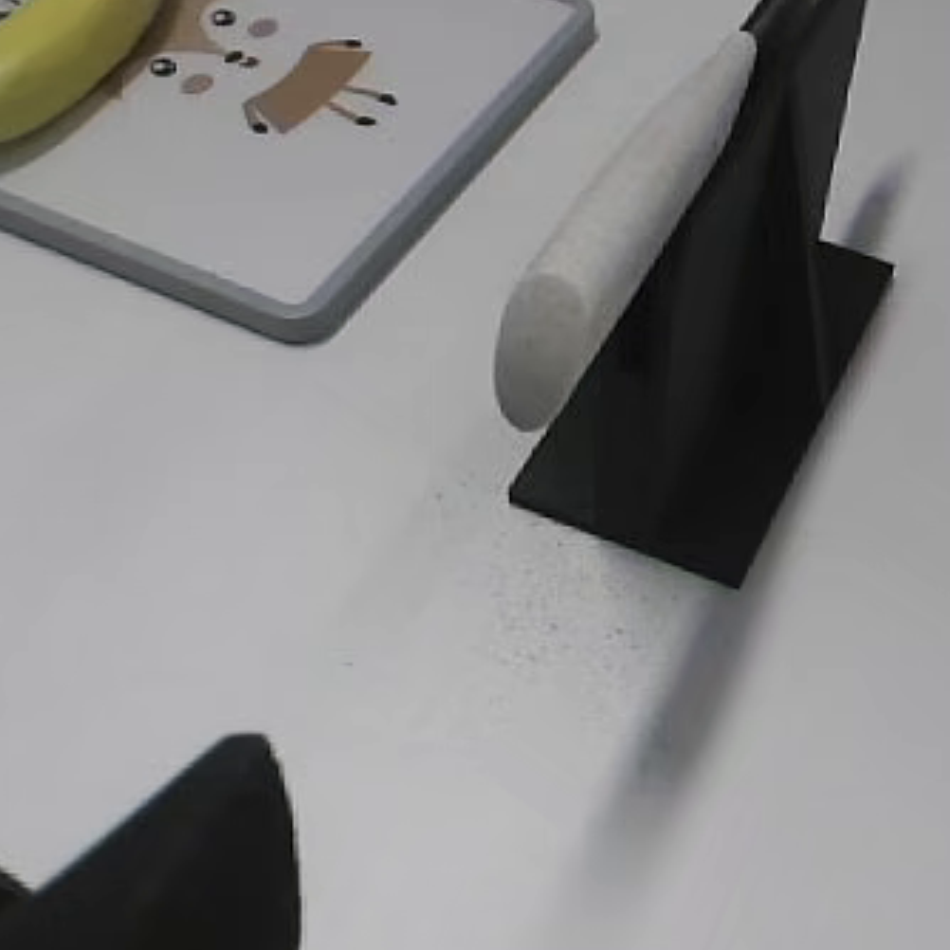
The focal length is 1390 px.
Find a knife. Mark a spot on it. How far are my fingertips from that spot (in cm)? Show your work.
Where the fingertips would meet: pixel (663, 839), depth ≈ 12.1 cm
Knife: pixel (567, 302), depth ≈ 27.5 cm
Forward = object depth - fingertip depth = 27.5 - 12.1 = 15.4 cm
Right of the fingertips ≈ -2.0 cm
Down from the fingertips ≈ -7.4 cm
Straight-line distance = √(forward² + right² + down²) = √(15.4² + (-2.0)² + (-7.4)²) = 17.2 cm
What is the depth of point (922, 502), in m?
0.443
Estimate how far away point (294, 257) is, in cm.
48.4
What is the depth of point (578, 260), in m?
0.280
